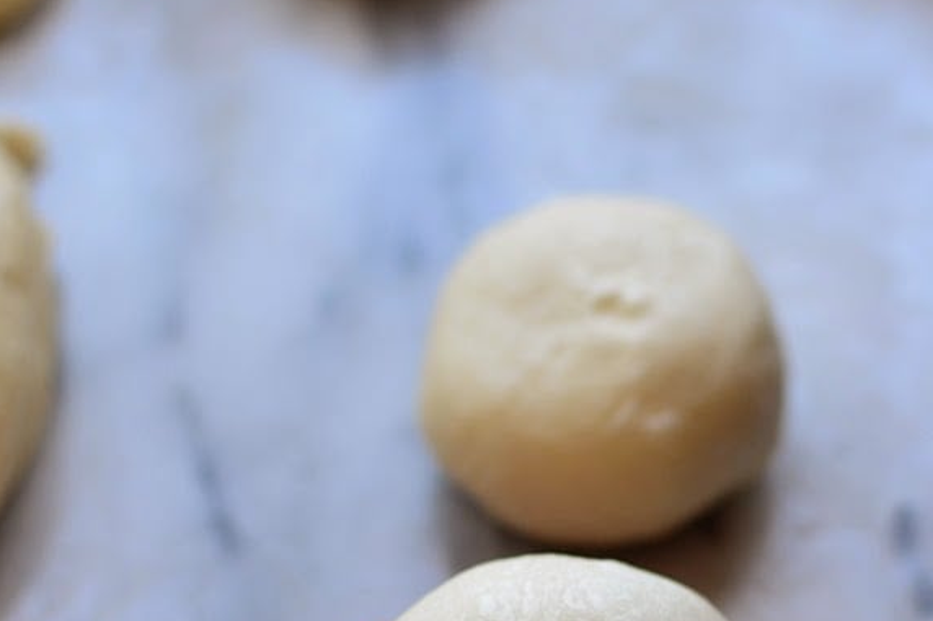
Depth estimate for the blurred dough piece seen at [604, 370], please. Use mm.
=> 343 millimetres
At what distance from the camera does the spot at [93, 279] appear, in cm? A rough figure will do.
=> 41 centimetres
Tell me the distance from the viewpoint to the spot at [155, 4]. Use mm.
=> 461 millimetres
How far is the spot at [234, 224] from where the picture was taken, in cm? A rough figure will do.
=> 42 centimetres
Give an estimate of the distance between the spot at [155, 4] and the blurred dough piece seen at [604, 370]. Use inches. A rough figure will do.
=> 7 inches
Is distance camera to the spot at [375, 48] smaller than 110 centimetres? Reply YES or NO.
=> YES
